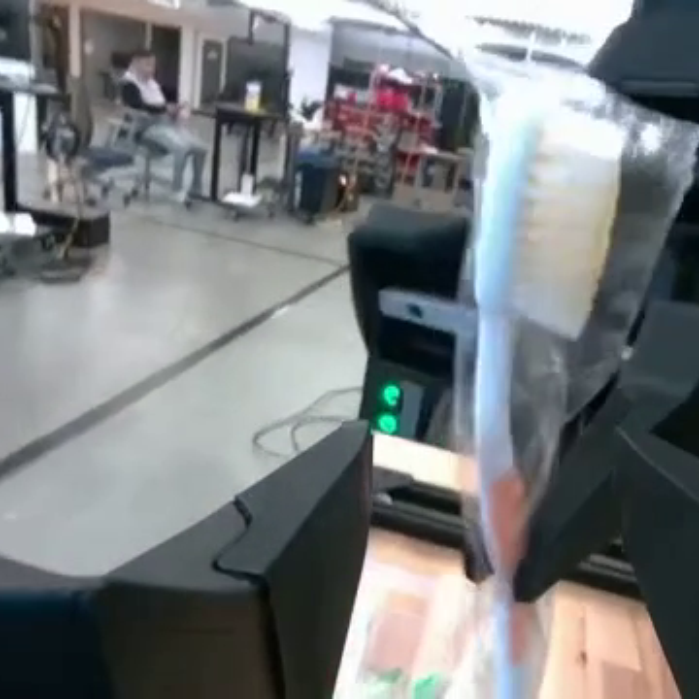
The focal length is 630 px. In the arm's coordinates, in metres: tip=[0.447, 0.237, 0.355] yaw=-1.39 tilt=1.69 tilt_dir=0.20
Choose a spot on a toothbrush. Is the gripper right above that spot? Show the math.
Toothbrush: pixel (548, 193)
Where the gripper would land: (496, 464)
Gap right in the image ≈ -0.001 m
Gap up in the image ≈ -0.015 m (measured in the arm's xy plane; from this camera angle, the point appears above the landing spot)
Image right, in the arm's axes = (cos(yaw), sin(yaw)) = (cos(-1.39), sin(-1.39)) = (0.180, -0.984)
Image up, in the arm's axes = (-sin(yaw), cos(yaw)) = (0.984, 0.180)
Move = gap right × image right + gap up × image up = -0.001 × (0.180, -0.984) + (-0.015) × (0.984, 0.180) = (-0.015, -0.002) m
Target = tip + move = (0.447, 0.237) + (-0.015, -0.002) = (0.432, 0.235) m
Length of the move = √((-0.015)² + (-0.002)²) = 0.015 m
Lined up (within 0.02 m)? 0.015 < 0.02, so yes
